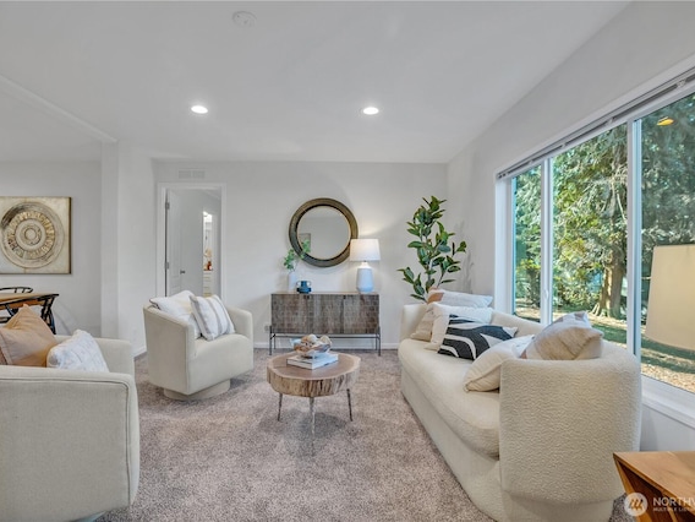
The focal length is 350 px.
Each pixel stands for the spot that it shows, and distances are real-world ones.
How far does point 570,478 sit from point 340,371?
1283 millimetres

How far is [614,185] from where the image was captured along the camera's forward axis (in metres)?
2.13

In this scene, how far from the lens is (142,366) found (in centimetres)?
370

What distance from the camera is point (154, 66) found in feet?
7.78

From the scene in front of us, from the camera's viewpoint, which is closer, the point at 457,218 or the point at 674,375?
the point at 674,375

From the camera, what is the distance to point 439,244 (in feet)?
12.7

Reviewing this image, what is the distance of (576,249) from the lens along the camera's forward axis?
96.7 inches

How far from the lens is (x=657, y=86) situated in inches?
66.6

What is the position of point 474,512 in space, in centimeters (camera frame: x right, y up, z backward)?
(57, -114, -159)

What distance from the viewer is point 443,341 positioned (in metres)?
2.56

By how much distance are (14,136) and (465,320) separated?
4981mm

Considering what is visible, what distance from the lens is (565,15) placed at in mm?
1897

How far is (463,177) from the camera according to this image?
4.17 m

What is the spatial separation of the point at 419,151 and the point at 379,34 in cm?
225

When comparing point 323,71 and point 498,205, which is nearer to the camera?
point 323,71

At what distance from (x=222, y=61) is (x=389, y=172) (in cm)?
275

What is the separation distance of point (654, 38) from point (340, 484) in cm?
267

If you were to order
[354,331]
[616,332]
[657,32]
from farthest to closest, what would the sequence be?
1. [354,331]
2. [616,332]
3. [657,32]

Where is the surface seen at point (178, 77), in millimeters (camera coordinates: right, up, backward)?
(-1222, 1318, -2518)

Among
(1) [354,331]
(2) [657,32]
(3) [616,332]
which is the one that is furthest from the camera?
(1) [354,331]

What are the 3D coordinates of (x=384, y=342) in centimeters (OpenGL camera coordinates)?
(49, -108, -464)

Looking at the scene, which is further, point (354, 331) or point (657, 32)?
point (354, 331)

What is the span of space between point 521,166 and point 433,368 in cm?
192
